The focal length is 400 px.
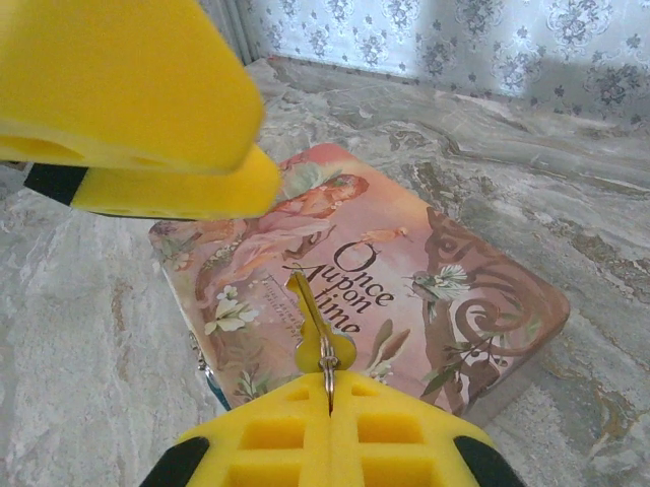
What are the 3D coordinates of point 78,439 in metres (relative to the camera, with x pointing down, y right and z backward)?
(0.145, -0.183, -0.290)

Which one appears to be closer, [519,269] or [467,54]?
[519,269]

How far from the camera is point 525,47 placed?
0.490 m

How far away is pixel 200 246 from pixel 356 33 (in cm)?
51.3

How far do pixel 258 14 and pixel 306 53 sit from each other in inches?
5.10

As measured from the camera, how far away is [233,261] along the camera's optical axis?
0.274 metres

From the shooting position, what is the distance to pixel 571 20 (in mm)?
444

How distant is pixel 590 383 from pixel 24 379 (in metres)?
0.439

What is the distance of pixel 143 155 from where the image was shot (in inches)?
2.21

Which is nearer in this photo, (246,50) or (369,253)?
(369,253)

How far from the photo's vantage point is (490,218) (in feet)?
1.251

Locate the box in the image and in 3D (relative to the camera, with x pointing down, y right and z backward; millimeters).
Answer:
(447,275), at (19, 72, -236)

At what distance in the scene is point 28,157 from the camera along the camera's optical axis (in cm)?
6.1

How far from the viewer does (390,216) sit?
0.280m

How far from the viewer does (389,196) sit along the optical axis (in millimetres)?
296

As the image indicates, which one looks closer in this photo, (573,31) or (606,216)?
(606,216)

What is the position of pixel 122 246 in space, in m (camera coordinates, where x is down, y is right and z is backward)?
(0.002, -0.228, -0.442)

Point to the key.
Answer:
(309, 321)

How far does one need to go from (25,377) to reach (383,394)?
381 mm
